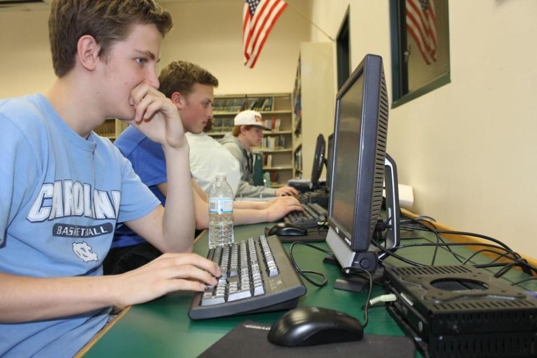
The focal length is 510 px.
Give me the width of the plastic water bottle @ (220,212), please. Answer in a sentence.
The plastic water bottle @ (220,212) has a width of 6.4 cm.
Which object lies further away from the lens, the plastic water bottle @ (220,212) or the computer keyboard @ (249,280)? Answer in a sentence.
Of the plastic water bottle @ (220,212) and the computer keyboard @ (249,280), the more remote from the camera is the plastic water bottle.
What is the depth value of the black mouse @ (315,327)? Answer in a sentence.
Measured from the camera, the black mouse @ (315,327) is 57.8 cm away.
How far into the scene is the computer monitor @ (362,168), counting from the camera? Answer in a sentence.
Seen from the camera, the computer monitor @ (362,168) lies at a depth of 71.0 cm.
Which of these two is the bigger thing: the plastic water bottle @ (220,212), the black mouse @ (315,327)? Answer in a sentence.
Between the black mouse @ (315,327) and the plastic water bottle @ (220,212), the bigger item is the plastic water bottle.
